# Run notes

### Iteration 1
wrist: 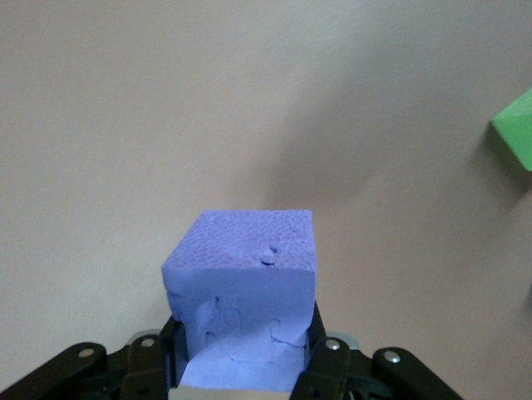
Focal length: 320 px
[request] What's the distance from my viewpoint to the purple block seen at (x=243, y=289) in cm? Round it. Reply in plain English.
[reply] The purple block seen at (x=243, y=289) is at a depth of 12 cm.
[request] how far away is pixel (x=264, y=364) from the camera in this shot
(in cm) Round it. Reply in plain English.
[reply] From where the picture was taken, pixel (x=264, y=364) is about 13 cm away.
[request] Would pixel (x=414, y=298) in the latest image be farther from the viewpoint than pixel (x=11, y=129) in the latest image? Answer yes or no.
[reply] Yes

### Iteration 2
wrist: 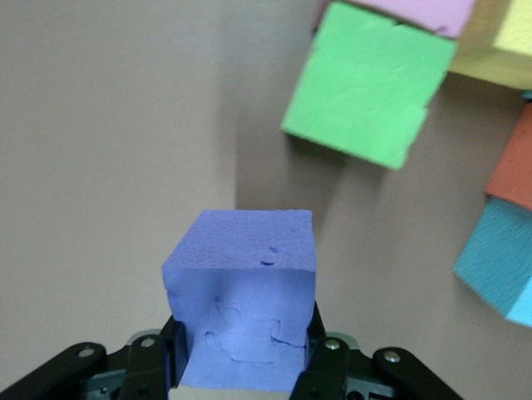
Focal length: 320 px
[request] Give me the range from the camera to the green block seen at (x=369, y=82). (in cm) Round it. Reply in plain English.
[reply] In this image, the depth of the green block seen at (x=369, y=82) is roughly 15 cm.
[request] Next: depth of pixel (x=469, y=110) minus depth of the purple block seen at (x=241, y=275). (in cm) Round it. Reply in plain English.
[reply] Measured from the camera, pixel (x=469, y=110) sits behind the purple block seen at (x=241, y=275) by 8 cm.
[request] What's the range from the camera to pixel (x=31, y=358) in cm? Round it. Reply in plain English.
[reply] Judging by eye, pixel (x=31, y=358) is 27 cm from the camera.
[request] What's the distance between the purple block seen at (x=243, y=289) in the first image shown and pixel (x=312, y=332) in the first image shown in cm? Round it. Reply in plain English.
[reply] As the crow flies, the purple block seen at (x=243, y=289) in the first image shown to pixel (x=312, y=332) in the first image shown is 3 cm.
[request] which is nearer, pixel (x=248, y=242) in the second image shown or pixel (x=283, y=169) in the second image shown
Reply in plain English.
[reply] Looking at pixel (x=248, y=242) in the second image shown and pixel (x=283, y=169) in the second image shown, the camera sits closer to pixel (x=248, y=242) in the second image shown.

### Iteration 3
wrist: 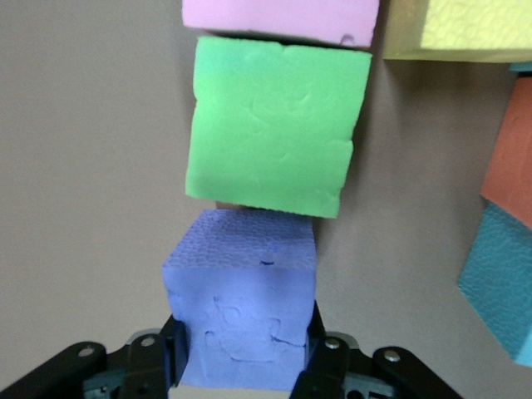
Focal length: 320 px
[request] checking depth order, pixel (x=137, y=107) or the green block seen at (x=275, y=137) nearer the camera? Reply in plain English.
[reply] Between pixel (x=137, y=107) and the green block seen at (x=275, y=137), the one that comes first in depth is the green block seen at (x=275, y=137).
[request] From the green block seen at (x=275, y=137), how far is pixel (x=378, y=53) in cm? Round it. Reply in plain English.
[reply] The vector from the green block seen at (x=275, y=137) to pixel (x=378, y=53) has a length of 8 cm.
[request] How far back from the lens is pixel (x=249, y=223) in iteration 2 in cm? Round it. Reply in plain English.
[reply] From where the picture was taken, pixel (x=249, y=223) in iteration 2 is about 15 cm away.
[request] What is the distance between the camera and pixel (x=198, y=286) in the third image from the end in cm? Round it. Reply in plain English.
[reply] The depth of pixel (x=198, y=286) in the third image from the end is 12 cm.
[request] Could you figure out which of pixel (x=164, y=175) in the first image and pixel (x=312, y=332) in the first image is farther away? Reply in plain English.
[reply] Comparing pixel (x=312, y=332) in the first image and pixel (x=164, y=175) in the first image, the more distant object is pixel (x=164, y=175) in the first image.
